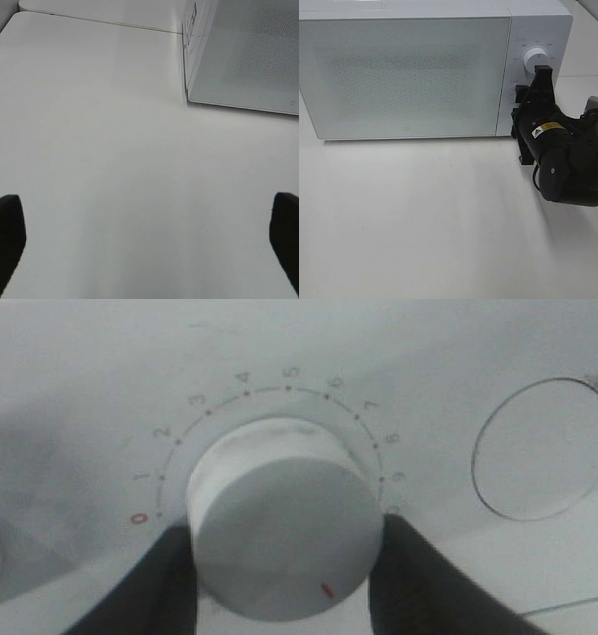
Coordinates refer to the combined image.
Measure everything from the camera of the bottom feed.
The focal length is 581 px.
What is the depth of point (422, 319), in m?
0.114
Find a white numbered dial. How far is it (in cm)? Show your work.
Location: (282, 509)
Edge pixels: (269, 419), (302, 619)
Apparent size = sqrt((302 - 269)**2 + (619 - 419)**2) = 203 px
Physical size ~ 3.9 cm
Distance from the camera = focal length * physical size / apparent size = 581 * 3.9 / 203 = 11.2 cm
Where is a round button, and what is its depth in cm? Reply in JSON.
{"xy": [543, 450], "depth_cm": 13.0}
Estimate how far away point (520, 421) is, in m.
0.127
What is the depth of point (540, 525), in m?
0.138
